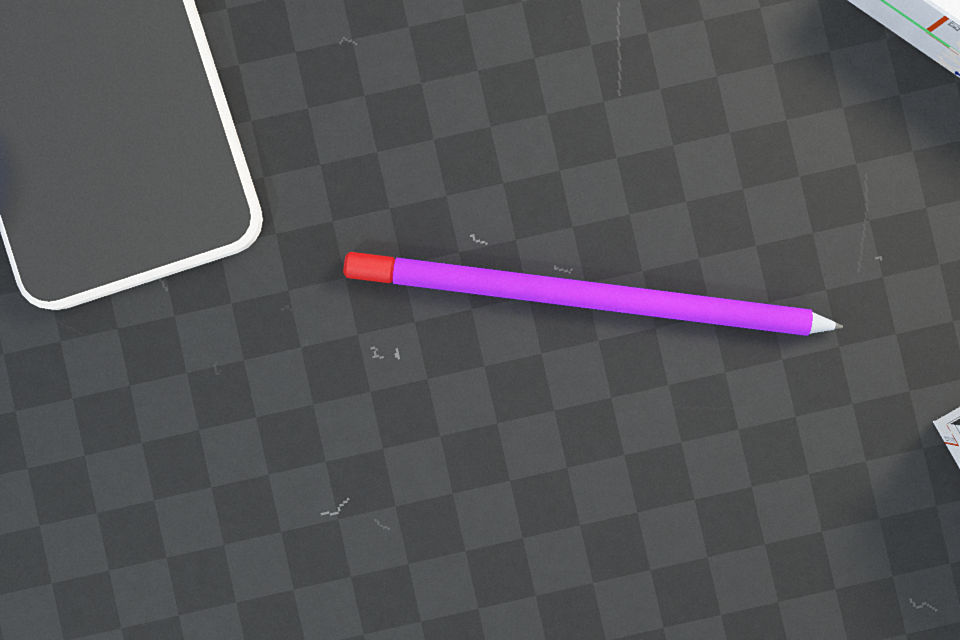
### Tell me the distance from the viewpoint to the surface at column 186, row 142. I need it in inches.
About 13.0in

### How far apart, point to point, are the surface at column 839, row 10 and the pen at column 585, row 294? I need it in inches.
About 4.5in

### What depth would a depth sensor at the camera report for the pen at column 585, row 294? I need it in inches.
About 12.9in

